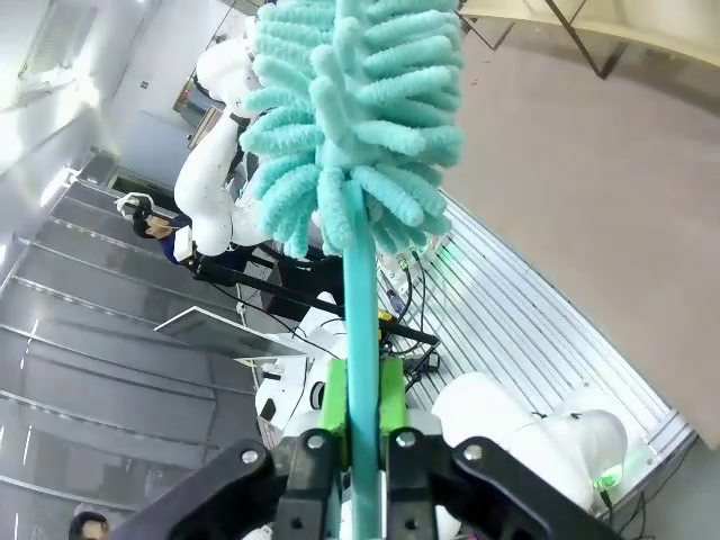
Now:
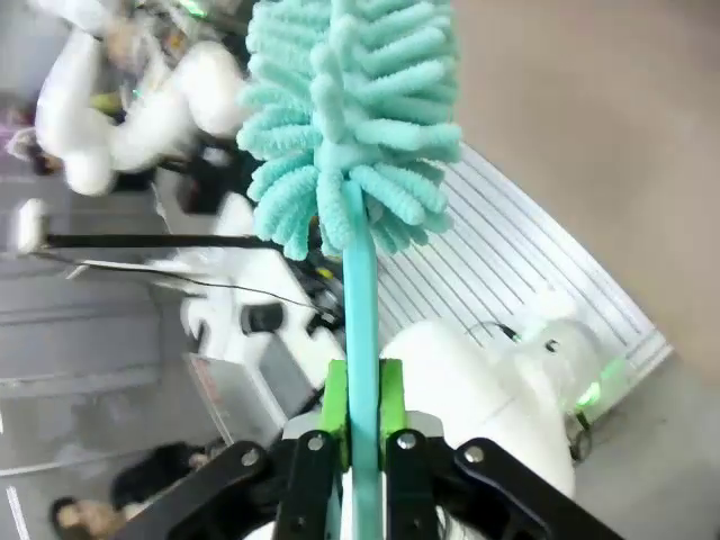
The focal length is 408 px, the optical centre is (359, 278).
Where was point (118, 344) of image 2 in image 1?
[171, 417]
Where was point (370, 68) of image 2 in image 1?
moved
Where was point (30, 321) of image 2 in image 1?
[92, 370]
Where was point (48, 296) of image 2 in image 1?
[115, 354]
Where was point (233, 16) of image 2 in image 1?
hidden
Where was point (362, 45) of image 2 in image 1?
moved
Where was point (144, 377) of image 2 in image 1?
[189, 454]
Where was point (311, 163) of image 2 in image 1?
moved
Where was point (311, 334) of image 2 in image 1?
hidden
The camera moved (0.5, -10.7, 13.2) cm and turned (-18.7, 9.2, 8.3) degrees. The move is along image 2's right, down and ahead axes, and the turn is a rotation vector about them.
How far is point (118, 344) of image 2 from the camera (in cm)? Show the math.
Same point in image 1: (171, 417)
Lens distortion: too large to triangulate
Depth by eye ≈ 287.1 cm
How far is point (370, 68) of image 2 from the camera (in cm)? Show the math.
Same point in image 1: it moved, so can't triangulate
Depth by eye ≈ 11.0 cm
